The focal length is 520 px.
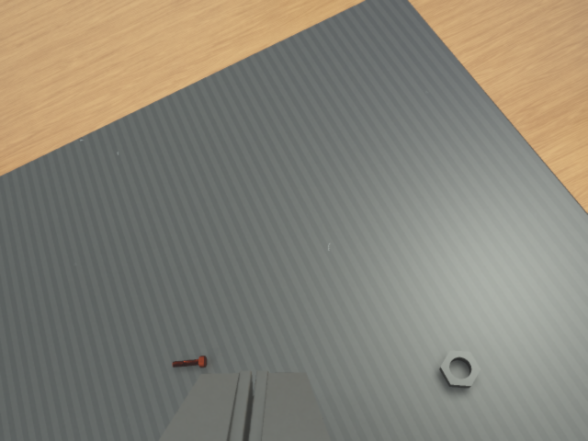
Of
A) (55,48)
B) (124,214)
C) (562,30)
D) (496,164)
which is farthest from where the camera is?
(55,48)

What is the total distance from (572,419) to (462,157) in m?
0.177

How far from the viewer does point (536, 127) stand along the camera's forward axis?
1.369 meters

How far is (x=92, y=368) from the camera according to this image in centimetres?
35.0

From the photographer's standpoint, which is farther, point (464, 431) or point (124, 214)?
point (124, 214)

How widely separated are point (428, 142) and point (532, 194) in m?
0.079

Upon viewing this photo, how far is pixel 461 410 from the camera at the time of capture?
0.299m

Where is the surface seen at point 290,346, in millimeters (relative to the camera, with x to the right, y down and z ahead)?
(-2, 81, 332)

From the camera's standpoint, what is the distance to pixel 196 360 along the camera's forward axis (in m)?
0.334

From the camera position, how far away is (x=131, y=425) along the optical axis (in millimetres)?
329

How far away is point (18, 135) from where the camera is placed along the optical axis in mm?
1689

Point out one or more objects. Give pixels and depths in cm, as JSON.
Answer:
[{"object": "bolt", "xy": [195, 362], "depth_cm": 33.3}, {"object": "nut", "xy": [466, 359], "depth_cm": 30.1}]

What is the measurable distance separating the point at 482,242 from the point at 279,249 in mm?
135

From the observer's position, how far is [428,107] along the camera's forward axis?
0.389 meters

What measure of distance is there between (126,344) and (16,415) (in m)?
0.084

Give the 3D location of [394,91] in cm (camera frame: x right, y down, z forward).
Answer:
(7.8, -10.0, 40.1)

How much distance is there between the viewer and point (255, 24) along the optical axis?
1.709 metres

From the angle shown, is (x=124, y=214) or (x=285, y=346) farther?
(x=124, y=214)
